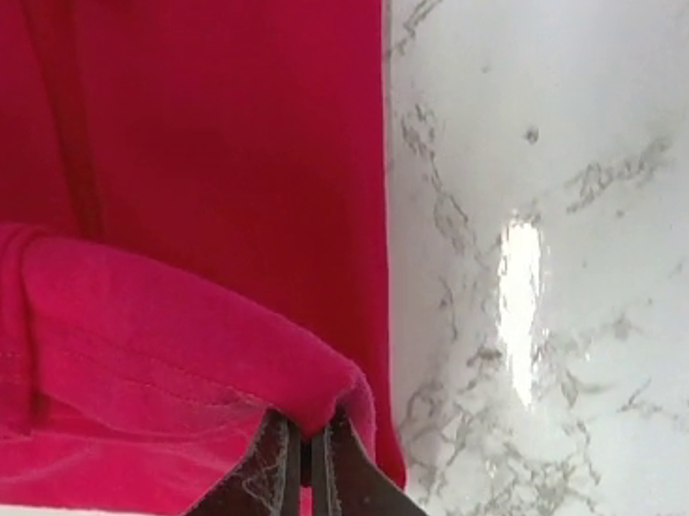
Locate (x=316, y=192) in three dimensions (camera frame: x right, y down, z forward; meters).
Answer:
(-0.010, -0.023, 0.266)

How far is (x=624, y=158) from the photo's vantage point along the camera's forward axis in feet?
0.848

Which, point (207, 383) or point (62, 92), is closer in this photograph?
point (207, 383)

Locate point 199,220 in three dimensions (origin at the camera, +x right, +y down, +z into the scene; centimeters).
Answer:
(-5.3, -1.4, 27.1)

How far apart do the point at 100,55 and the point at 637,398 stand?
232 mm

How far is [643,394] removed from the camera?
27.1cm

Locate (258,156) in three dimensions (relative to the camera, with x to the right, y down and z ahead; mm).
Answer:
(-31, -36, 267)

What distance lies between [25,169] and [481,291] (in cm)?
17.6

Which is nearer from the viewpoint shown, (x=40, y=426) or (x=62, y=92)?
(x=40, y=426)

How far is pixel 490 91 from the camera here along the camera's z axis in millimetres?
260

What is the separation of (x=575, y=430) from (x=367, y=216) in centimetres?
11.3

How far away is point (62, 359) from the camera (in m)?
0.174

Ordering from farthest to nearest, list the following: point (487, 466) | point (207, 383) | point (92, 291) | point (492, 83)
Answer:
1. point (487, 466)
2. point (492, 83)
3. point (92, 291)
4. point (207, 383)

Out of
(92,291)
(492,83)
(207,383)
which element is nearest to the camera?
(207,383)

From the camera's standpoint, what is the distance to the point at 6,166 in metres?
0.273

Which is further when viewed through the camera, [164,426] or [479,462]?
[479,462]

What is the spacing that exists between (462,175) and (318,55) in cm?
6.6

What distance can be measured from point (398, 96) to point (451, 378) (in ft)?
0.346

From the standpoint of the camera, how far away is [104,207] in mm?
274

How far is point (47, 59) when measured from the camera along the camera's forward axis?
268mm

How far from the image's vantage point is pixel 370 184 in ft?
0.868

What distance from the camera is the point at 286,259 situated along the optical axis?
0.271 meters

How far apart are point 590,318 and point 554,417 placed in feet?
0.132
